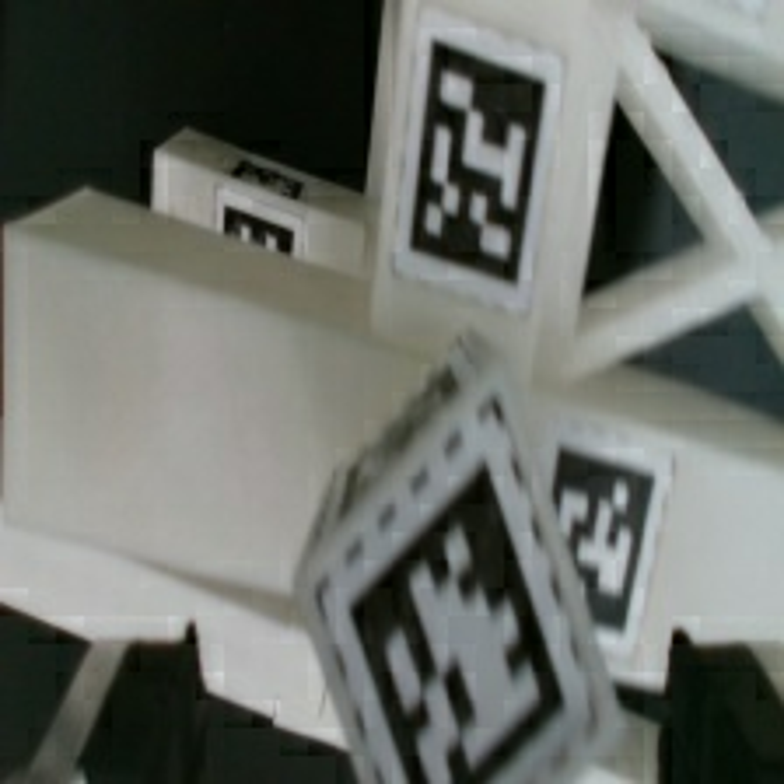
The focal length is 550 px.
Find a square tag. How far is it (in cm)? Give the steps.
Location: (484, 103)
Edge pixels: (406, 151), (549, 170)
Span in the image = √((549 − 406)² + (170 − 151)²) = 144 px
True span ≈ 2.5 cm
Depth = focal length × true span / span in the image = 550 × 2.5 / 144 = 9.5 cm
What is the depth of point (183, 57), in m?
0.181
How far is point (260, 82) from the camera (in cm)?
18.3
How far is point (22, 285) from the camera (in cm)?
8.9
